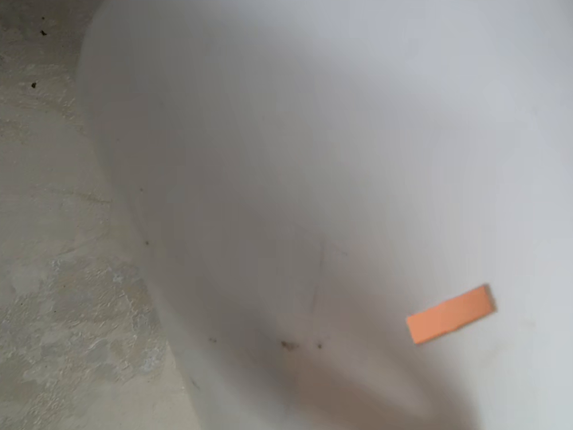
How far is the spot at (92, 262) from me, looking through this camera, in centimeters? The camera is 28.3 cm from the spot at (92, 262).
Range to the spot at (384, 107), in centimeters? The camera is 9.2 cm from the spot at (384, 107).
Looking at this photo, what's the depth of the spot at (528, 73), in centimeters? Somewhere near 9.2 cm.
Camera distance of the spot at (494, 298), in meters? That's 0.091 m.
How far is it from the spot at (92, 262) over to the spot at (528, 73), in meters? Roughly 0.278 m.
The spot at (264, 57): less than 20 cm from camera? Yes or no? yes
